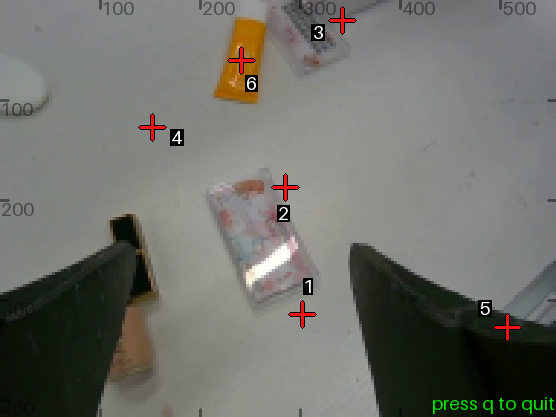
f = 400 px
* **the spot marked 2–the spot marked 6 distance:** 145mm
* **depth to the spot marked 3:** 462mm
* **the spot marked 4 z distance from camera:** 397mm
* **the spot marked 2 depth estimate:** 385mm
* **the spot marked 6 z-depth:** 412mm
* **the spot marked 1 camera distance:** 345mm
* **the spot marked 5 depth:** 74mm
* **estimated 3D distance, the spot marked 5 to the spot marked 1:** 281mm
